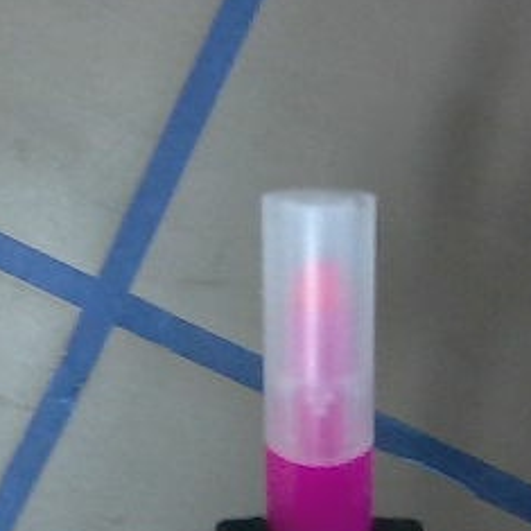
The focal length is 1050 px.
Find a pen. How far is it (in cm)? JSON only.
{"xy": [317, 236], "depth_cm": 14.5}
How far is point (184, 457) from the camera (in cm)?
30.7
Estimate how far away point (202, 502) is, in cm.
30.8
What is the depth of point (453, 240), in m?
0.293
